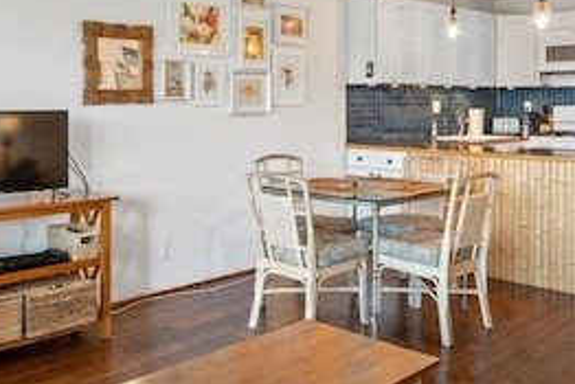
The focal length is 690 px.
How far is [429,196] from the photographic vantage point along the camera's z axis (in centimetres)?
399

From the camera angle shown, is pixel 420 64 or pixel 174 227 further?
pixel 420 64

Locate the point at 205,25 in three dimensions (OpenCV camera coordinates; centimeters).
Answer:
(-56, -115, 464)

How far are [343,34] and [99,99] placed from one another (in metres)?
2.36

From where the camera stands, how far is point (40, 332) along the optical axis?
11.5ft

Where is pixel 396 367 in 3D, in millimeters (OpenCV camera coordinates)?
(363, 578, 2397)

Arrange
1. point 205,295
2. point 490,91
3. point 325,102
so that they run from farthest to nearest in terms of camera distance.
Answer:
point 490,91 → point 325,102 → point 205,295

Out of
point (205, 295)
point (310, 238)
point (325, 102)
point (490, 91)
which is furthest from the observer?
point (490, 91)

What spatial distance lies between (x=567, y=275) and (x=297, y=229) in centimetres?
206

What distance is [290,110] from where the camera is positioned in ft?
17.4

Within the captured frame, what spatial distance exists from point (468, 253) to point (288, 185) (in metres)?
1.15

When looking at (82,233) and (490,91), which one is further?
(490,91)

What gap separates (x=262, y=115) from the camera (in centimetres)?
510

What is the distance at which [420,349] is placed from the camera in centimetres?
367

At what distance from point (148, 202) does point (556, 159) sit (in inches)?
108

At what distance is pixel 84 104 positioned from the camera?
410 cm

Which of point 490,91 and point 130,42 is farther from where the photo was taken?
point 490,91

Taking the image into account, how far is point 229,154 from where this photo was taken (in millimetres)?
4917

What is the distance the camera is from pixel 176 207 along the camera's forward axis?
4.63 meters

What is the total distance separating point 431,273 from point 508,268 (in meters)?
1.45

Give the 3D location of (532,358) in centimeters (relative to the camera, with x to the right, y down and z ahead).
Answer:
(122, 82, 357)

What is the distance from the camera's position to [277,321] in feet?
13.7

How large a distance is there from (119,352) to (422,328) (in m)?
1.68
